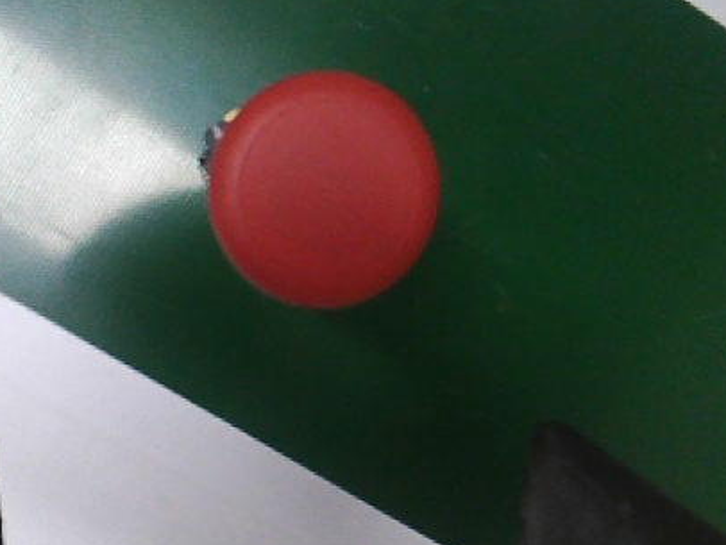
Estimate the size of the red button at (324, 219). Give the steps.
True size ~ 3.3 cm
Edge pixels: (324, 72), (324, 306)
Size in the image = 306 - 72 = 234 px
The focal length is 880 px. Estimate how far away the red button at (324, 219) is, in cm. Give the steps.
Distance from the camera = focal length * true size / size in the image = 880 * 3.3 / 234 = 12.4 cm
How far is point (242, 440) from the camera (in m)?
0.287
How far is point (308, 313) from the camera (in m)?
0.216
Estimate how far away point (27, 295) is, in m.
0.211
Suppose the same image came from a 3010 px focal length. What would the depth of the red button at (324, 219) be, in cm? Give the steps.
Distance from the camera = focal length * true size / size in the image = 3010 * 3.3 / 234 = 42.4 cm
